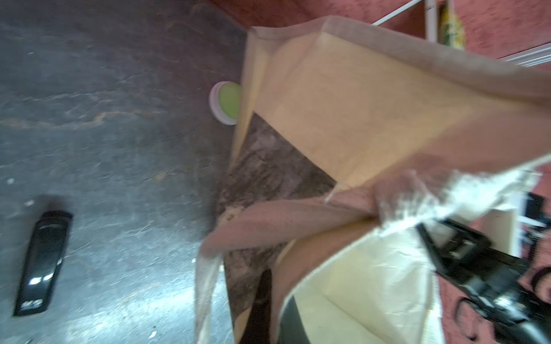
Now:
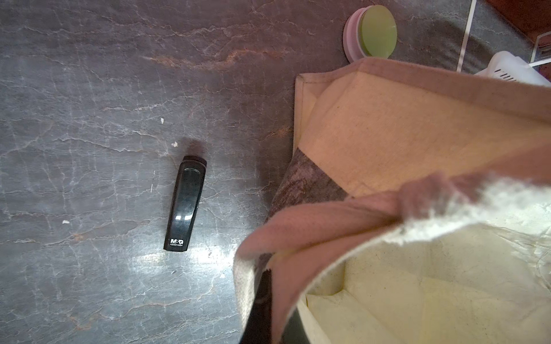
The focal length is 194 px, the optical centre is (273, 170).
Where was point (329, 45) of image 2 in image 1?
[198, 106]
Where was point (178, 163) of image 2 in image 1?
[33, 221]
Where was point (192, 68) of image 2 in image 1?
[52, 128]
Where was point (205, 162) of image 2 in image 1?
[70, 215]
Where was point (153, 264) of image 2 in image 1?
out of view
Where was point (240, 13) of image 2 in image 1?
[107, 82]
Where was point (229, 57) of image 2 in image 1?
[97, 118]
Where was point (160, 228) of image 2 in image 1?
[8, 296]
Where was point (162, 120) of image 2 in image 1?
[11, 181]
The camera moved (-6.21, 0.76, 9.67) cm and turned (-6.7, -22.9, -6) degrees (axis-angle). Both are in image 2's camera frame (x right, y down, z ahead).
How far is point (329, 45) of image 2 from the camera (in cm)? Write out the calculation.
Match in image 1: (198, 106)
Lens distortion: small, but non-square pixels can throw off triangulation
Estimated depth ≈ 29.8 cm
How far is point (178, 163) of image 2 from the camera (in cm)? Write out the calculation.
Match in image 1: (33, 221)
Lens distortion: small
Without the rotation = (33, 221) rotated by (6.7, 22.9, 6) degrees = (169, 172)
Parallax in x = 169 − 178 = -9 px, too small to triangulate
Estimated depth ≈ 24.2 cm
